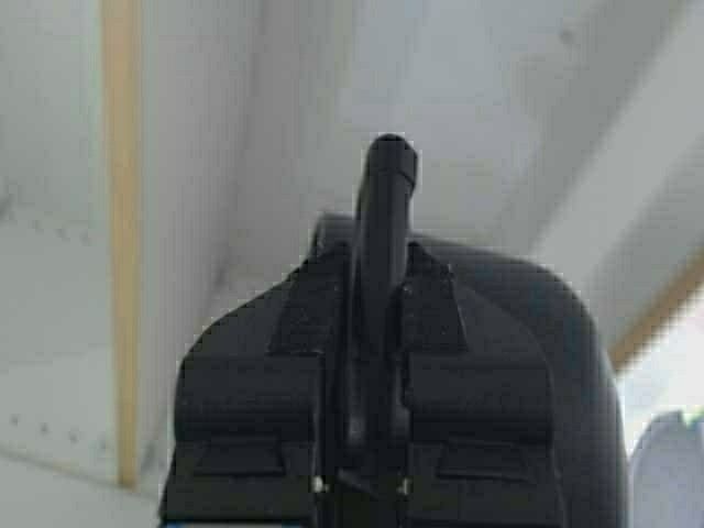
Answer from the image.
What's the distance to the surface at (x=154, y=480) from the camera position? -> Roughly 26.7 in from the viewpoint.
